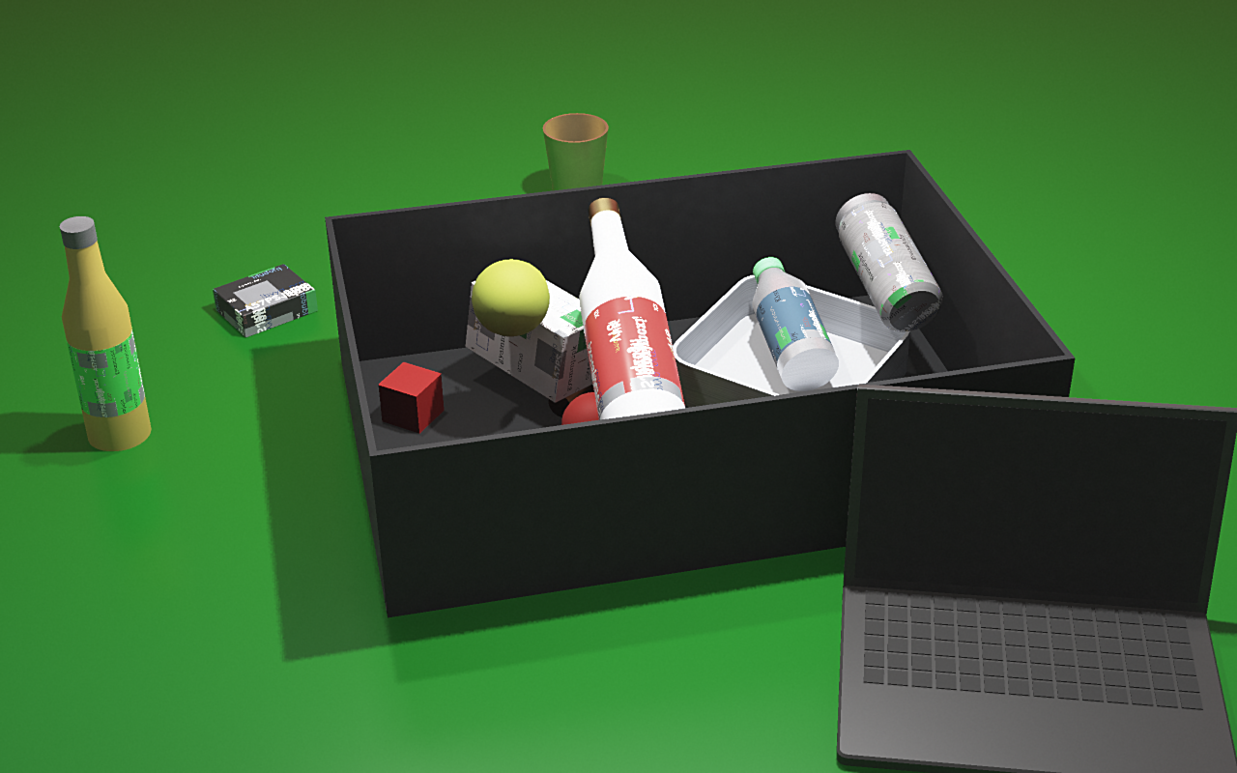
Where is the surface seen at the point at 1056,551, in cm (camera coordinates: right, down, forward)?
(36.4, 13.7, 149.3)

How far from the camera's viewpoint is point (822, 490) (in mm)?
1551

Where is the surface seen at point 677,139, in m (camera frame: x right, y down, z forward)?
(0.074, -0.309, 2.253)

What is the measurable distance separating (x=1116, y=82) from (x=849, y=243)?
791mm

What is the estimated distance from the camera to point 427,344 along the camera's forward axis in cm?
184.7

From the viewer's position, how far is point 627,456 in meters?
1.483

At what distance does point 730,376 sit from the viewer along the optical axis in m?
1.756

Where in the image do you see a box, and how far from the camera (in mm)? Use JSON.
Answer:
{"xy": [265, 300], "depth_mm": 1894}

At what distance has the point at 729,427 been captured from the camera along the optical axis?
1490 mm

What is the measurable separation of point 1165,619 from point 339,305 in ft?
2.556

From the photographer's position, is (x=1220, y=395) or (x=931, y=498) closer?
(x=931, y=498)

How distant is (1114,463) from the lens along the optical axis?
4.778 ft

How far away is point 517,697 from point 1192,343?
84.4 centimetres

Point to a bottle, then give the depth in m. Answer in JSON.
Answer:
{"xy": [625, 326], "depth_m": 1.590}

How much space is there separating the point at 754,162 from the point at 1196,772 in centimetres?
105.3

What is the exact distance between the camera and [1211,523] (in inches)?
57.74

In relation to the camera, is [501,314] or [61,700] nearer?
[61,700]

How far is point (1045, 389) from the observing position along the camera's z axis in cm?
154.3

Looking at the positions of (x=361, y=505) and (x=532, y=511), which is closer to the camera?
(x=532, y=511)
